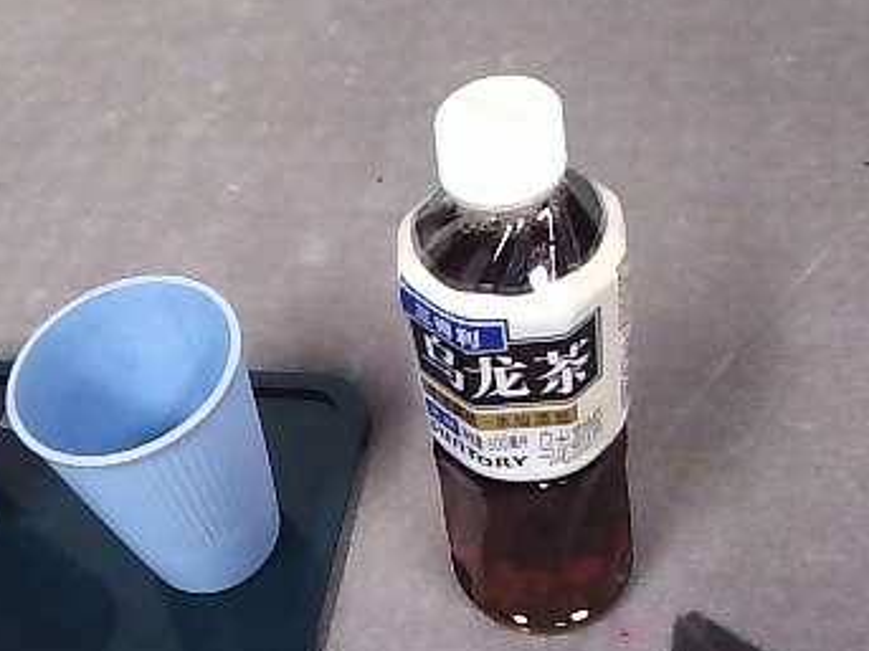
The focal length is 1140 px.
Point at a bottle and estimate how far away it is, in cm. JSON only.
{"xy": [513, 277], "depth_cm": 27.7}
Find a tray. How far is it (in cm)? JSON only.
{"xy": [46, 614], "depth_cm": 44.9}
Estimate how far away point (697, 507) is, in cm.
42.0
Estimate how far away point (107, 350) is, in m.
0.417
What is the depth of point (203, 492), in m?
0.385
